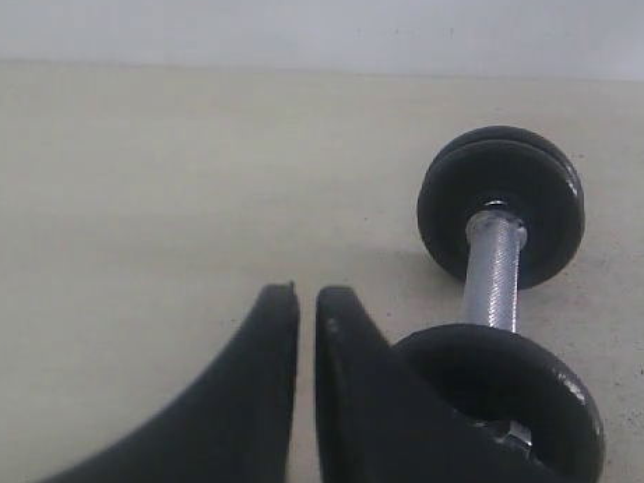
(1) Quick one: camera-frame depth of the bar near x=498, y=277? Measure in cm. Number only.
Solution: 33.3
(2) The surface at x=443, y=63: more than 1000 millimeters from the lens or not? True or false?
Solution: False
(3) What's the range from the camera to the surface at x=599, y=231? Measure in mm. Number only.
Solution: 465
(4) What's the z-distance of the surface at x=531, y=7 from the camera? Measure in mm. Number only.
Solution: 623
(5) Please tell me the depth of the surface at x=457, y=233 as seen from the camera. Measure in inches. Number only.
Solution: 15.3
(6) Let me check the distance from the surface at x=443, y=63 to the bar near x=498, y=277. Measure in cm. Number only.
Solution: 37.8
